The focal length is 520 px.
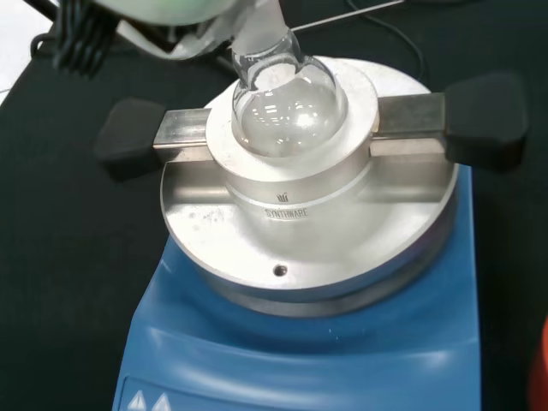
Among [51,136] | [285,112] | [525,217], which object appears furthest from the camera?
[51,136]

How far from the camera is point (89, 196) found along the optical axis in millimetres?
392

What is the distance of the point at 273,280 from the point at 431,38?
0.913ft

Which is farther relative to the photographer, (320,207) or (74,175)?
(74,175)

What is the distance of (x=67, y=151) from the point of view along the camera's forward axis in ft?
1.401

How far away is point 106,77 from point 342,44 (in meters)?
0.213

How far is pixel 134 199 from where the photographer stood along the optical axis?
0.381 m

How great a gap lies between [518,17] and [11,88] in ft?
1.463

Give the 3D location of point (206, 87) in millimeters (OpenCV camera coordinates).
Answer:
(-59, -100, 442)

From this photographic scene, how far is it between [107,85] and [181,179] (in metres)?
0.233

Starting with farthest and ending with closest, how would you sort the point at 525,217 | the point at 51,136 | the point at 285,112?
the point at 51,136 → the point at 525,217 → the point at 285,112

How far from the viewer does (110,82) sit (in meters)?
0.472

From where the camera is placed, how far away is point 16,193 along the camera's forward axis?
0.409 m

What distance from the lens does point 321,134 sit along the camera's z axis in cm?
21.8

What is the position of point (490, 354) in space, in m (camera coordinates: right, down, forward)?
(0.108, 0.076, 0.268)

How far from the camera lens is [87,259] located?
1.168 ft

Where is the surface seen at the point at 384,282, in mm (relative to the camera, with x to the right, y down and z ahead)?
(49, 35, 240)

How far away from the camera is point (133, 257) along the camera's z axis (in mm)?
350

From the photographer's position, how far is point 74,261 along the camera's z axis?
1.172ft

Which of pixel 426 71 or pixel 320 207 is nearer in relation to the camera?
pixel 320 207

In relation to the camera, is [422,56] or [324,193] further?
[422,56]

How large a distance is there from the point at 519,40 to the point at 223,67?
235 mm

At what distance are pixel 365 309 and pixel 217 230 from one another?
8.2 centimetres
